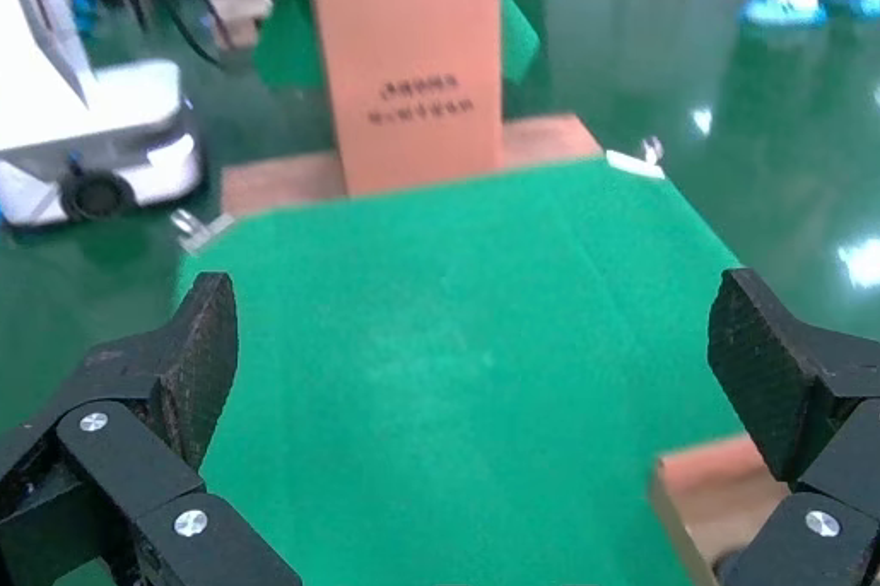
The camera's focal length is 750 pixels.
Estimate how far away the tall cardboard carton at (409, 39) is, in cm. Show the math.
Physical size ≈ 37.9 cm
Opposite edges: (324, 54), (499, 24)
Apparent size = √((499 − 324)² + (54 − 24)²) = 178 px
Distance = focal length × physical size / apparent size = 750 × 37.9 / 178 = 159.7 cm
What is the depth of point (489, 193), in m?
0.920
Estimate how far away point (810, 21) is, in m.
2.723
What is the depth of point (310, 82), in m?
2.548
